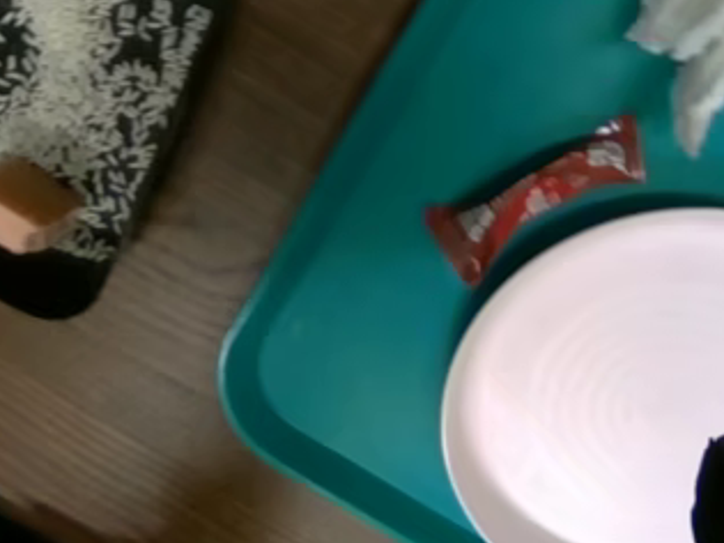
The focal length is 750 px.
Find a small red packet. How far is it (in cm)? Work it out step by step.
Position in the image: (472, 231)
Edge pixels: (444, 250), (642, 157)
Size in pixels = sqrt((642 - 444)^2 + (250 - 157)^2) = 219 px
Real size: about 8.3 cm
Distance from the camera = focal length * real size / size in pixels = 750 * 8.3 / 219 = 28.4 cm
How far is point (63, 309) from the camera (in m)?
0.315
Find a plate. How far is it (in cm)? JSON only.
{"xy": [697, 325], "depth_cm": 30.0}
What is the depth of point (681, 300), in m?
0.297
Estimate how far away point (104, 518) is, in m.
0.378
